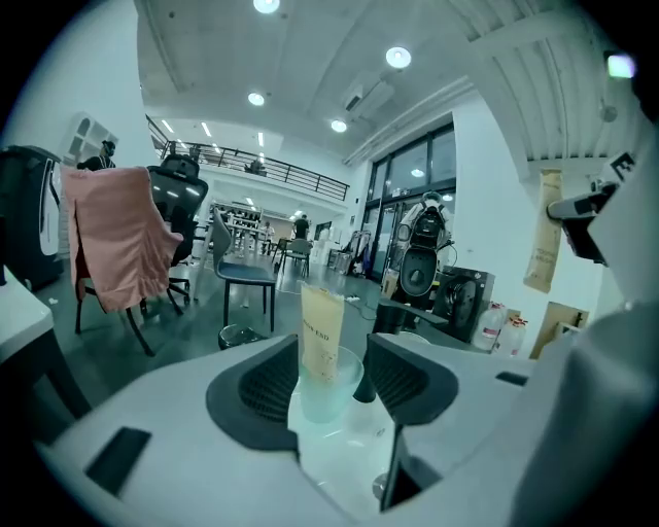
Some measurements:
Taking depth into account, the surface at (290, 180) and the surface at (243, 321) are 5.61 m apart.
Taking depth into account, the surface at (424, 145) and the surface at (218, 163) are 6.65 m apart.
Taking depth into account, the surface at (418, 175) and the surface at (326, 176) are 3.55 m apart.
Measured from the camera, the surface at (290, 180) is 5.38 m away.
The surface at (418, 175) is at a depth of 3.50 m.
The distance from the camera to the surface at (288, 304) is 1.68 m.
